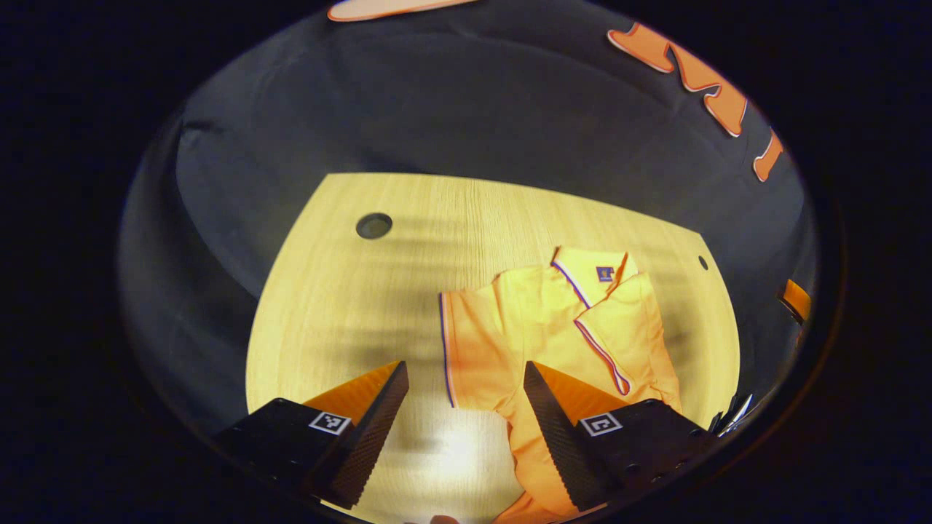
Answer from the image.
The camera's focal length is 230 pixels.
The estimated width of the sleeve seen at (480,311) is 9.1 cm.
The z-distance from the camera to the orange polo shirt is 28.0 cm.
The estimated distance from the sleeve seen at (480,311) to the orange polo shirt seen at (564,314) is 11.1 cm.
